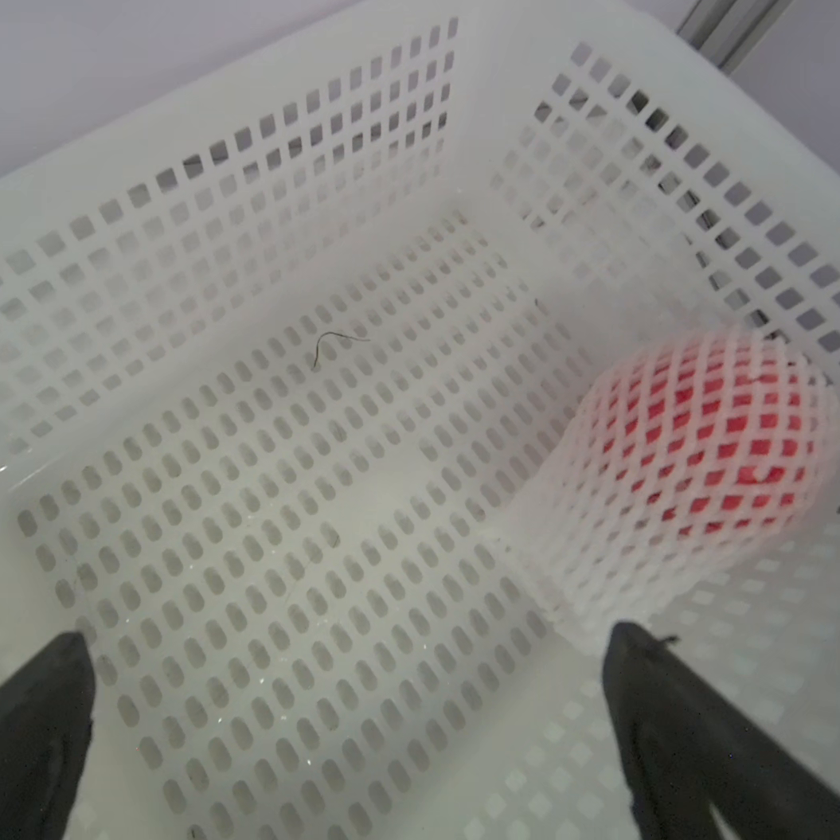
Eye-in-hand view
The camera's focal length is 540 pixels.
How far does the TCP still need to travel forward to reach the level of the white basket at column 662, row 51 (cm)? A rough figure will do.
18 centimeters along the approach axis.
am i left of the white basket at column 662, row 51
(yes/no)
yes
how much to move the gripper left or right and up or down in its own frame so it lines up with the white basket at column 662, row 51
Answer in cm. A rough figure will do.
Shift 12 centimeters right and 9 centimeters up.
